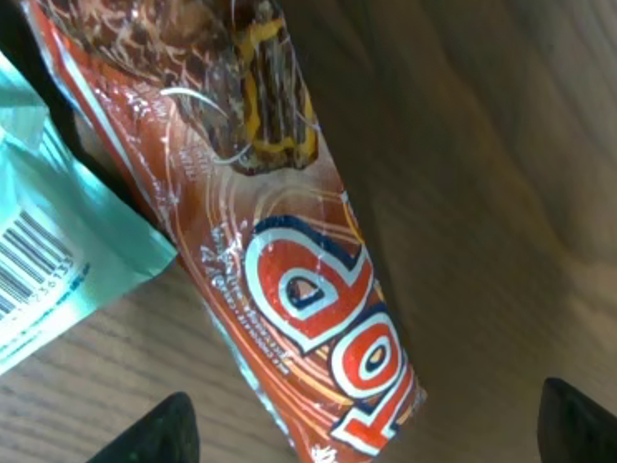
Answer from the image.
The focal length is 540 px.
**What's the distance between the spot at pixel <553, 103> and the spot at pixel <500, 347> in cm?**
9 cm

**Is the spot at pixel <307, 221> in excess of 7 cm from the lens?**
yes

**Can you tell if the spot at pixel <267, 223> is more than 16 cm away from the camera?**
no

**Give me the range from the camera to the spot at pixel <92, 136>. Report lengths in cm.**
11 cm

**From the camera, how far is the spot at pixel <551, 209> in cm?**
20 cm

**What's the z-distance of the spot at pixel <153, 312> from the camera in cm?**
14 cm

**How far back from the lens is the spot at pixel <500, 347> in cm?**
21 cm

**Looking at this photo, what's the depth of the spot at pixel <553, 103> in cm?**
18 cm

